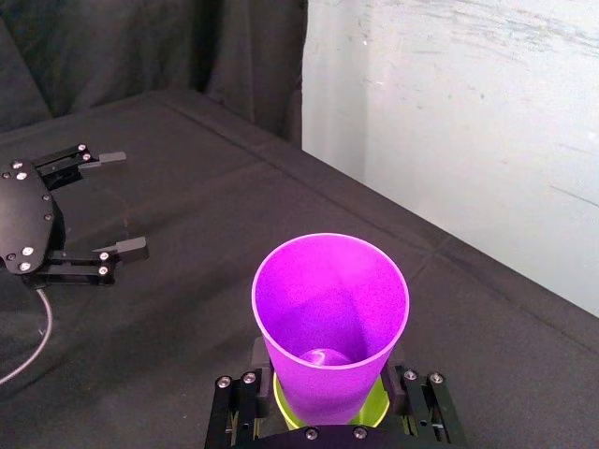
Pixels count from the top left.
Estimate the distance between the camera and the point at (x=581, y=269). I'd estimate 22.5 inches.
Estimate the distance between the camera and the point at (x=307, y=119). I'd estimate 36.0 inches.
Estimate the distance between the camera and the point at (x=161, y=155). I'd estimate 20.5 inches.
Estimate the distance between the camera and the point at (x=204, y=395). I'd estimate 10.7 inches.
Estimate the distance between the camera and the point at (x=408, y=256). I'd estimate 14.8 inches.
